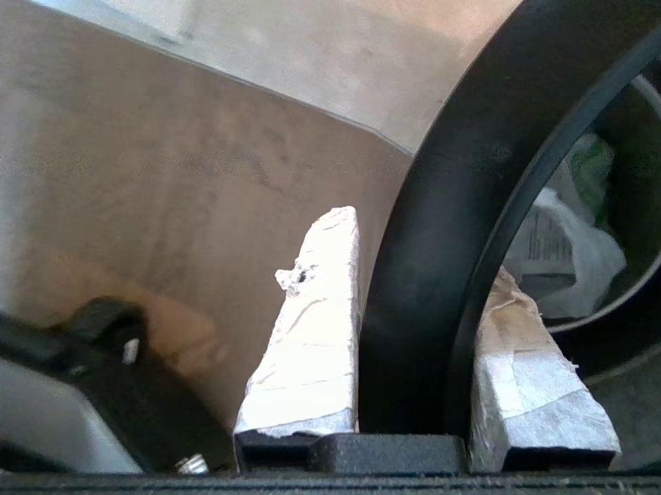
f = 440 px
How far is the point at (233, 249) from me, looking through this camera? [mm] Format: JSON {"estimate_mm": 702}
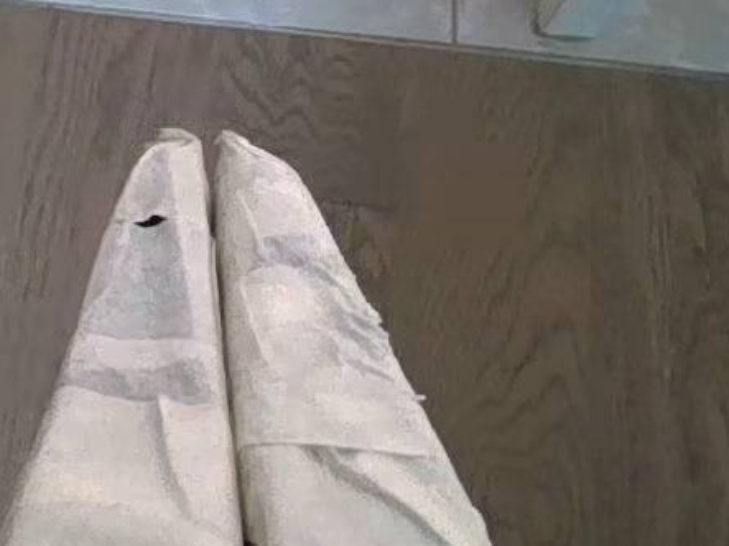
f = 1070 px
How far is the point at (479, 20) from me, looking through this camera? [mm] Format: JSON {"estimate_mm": 846}
